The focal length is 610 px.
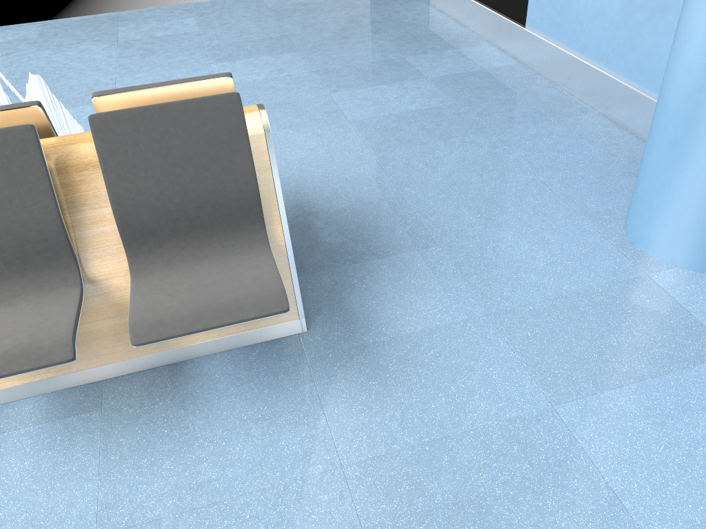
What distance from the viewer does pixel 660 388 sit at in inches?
82.4

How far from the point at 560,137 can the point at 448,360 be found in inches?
77.6

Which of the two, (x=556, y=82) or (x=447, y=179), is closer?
(x=447, y=179)

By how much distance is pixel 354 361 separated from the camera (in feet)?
7.42

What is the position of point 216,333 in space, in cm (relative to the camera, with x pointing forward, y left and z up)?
(232, 52, -26)

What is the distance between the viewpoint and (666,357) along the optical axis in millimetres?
2203

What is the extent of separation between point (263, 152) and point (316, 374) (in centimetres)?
82

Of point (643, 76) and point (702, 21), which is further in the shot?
point (643, 76)

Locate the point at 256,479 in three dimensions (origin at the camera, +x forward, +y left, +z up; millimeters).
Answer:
(1890, 299, -664)

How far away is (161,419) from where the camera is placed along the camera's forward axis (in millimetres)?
2090

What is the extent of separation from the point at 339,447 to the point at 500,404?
0.56 m

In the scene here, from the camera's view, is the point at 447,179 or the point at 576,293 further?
the point at 447,179

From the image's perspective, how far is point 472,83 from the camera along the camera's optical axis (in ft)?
14.3

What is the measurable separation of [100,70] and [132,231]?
3.47m

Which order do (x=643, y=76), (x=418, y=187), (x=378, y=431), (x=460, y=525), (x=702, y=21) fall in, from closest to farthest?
1. (x=460, y=525)
2. (x=378, y=431)
3. (x=702, y=21)
4. (x=418, y=187)
5. (x=643, y=76)

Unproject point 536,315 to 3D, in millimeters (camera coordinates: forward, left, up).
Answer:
(2408, -724, -202)

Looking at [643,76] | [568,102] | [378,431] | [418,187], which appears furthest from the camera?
[568,102]

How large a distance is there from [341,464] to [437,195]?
1662mm

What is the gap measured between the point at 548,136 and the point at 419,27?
7.66 feet

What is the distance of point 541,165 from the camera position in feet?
11.0

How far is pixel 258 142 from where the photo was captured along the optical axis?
2.16 metres

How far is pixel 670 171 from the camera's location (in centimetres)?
245

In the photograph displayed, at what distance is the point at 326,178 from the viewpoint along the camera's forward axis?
3.36 meters
